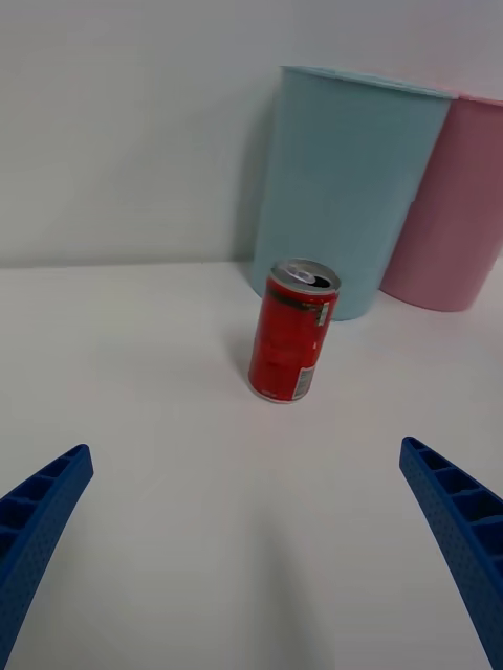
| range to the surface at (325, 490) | 0.256 m |
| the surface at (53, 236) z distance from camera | 0.446 m |
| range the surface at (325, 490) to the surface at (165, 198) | 0.355 m |
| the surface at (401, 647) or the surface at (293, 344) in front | The surface at (401, 647) |
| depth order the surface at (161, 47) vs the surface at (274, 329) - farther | The surface at (161, 47) |
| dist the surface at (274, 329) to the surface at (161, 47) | 0.297 m |
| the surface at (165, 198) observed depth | 0.461 m |
